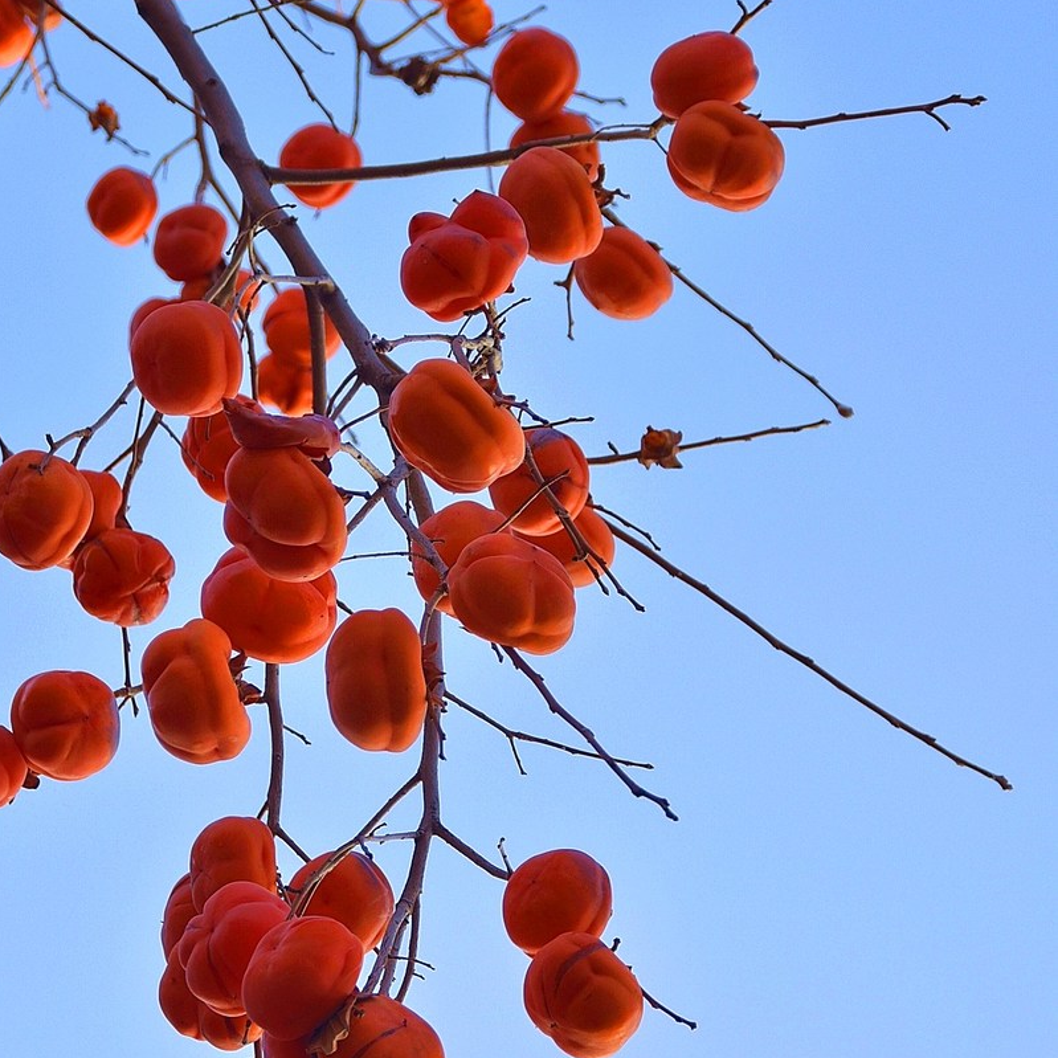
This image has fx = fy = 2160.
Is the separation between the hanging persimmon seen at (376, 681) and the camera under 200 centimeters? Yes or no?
yes
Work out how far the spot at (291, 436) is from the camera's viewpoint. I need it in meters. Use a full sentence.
The spot at (291, 436) sits 0.962 meters from the camera.
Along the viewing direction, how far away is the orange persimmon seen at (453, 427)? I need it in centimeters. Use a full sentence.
Measured from the camera, the orange persimmon seen at (453, 427) is 93.9 centimeters away.
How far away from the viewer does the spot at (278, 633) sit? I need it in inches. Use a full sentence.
The z-distance from the camera to the spot at (278, 633) is 40.5 inches.
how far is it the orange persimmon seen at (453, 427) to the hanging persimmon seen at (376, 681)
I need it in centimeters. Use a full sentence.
As the crow flies, the orange persimmon seen at (453, 427) to the hanging persimmon seen at (376, 681) is 12.1 centimeters.
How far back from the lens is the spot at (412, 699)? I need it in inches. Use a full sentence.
The depth of the spot at (412, 699) is 38.4 inches.
